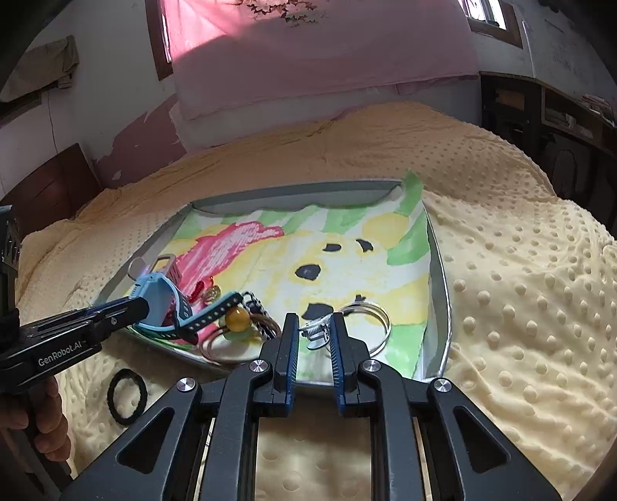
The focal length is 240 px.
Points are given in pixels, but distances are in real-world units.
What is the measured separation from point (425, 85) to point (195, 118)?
1.040 m

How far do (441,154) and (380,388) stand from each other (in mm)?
435

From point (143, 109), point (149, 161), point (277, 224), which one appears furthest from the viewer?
point (149, 161)

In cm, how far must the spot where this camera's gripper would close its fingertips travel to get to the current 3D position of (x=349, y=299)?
5.7

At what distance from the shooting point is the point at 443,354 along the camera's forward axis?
9.4 centimetres

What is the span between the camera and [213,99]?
0.819 metres

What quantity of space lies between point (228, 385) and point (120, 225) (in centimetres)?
62.0

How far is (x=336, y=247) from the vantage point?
0.232 meters

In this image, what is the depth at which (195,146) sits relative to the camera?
995mm

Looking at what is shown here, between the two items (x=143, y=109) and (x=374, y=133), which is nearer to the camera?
(x=374, y=133)

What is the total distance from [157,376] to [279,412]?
0.144 meters

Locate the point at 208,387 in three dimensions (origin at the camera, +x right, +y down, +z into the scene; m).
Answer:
(-0.035, 0.044, 0.069)

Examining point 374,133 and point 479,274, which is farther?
point 374,133

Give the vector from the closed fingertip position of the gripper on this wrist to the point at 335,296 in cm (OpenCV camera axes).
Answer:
(1.8, -0.8, 5.4)

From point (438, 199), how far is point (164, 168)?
1.170 metres

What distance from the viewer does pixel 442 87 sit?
661 millimetres

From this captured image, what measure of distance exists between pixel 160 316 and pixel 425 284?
20.9 centimetres

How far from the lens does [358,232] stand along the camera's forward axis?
246 millimetres

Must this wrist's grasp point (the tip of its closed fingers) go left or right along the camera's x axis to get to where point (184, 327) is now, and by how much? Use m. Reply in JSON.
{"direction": "left", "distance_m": 0.087}

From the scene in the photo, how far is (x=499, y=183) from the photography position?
293mm

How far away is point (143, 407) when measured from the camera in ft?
0.388

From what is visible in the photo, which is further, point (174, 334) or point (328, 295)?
point (328, 295)

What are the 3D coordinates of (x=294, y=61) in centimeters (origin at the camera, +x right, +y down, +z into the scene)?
(-6.4, -78.8, 69.6)

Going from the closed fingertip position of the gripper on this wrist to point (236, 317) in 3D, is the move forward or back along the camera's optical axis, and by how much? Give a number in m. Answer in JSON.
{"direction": "forward", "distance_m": 0.025}

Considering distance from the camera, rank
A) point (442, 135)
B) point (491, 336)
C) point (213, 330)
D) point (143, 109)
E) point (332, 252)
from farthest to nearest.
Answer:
point (143, 109)
point (442, 135)
point (332, 252)
point (213, 330)
point (491, 336)

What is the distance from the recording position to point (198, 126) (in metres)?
0.926

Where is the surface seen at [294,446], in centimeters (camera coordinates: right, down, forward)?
(-0.9, 9.9, 9.7)
